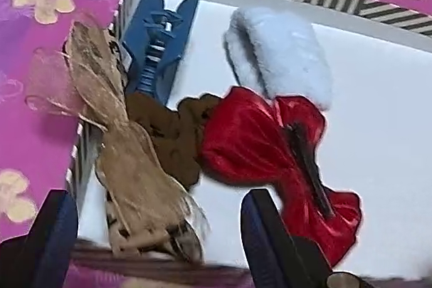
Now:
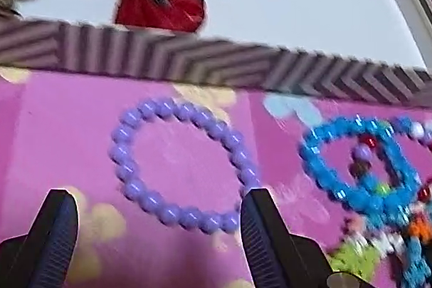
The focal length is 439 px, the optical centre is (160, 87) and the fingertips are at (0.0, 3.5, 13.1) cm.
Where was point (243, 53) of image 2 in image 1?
[409, 285]
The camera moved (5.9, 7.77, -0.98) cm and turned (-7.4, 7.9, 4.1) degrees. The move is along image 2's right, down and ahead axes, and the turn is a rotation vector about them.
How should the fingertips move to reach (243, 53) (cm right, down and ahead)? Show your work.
Same point in image 1: (409, 285)
Lens distortion: too large to triangulate
Depth by eye ≈ 20.4 cm
Right of the camera = (x - centre x) * depth / focal length = (243 - 160) * 20.4 / 439 = 3.9 cm
Down from the camera = (y - centre y) * depth / focal length = (53 - 87) * 20.4 / 439 = -1.6 cm
Offset = (right, down, depth) - fingertips = (3.9, -1.6, 20.4) - (0.0, 3.5, 13.1) = (3.9, -5.1, 7.3) cm
Between the fingers? no
